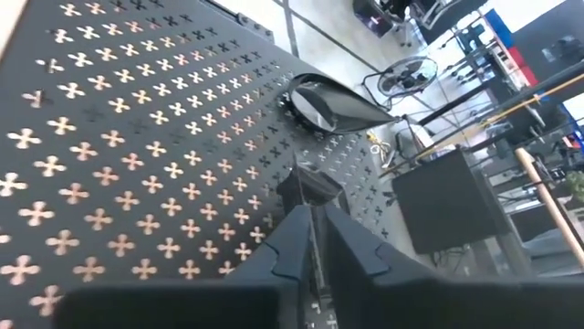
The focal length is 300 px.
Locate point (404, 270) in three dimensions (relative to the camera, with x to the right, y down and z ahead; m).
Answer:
(0.024, 0.022, 0.062)

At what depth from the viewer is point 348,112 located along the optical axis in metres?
0.203

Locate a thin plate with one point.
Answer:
[313, 190]

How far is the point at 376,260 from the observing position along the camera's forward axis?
6.7cm

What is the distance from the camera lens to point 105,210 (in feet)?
0.322

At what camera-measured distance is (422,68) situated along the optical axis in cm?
272.7

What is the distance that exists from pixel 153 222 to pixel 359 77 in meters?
2.874

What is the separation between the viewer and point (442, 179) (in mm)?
2034

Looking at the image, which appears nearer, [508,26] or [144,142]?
[144,142]

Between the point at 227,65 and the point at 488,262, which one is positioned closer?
the point at 227,65

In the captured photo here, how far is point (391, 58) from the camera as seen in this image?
3.677 metres

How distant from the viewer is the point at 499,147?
7.560ft

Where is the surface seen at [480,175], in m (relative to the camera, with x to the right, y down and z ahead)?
(1.261, 0.057, 1.942)

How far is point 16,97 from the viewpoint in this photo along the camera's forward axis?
95mm

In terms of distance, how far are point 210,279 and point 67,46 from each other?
0.105m

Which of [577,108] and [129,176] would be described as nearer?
[129,176]

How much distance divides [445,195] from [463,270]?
68.4 cm

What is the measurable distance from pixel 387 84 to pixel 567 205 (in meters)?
1.633

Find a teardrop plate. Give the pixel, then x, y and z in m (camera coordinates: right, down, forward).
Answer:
(330, 111), at (0.027, -0.036, 0.195)
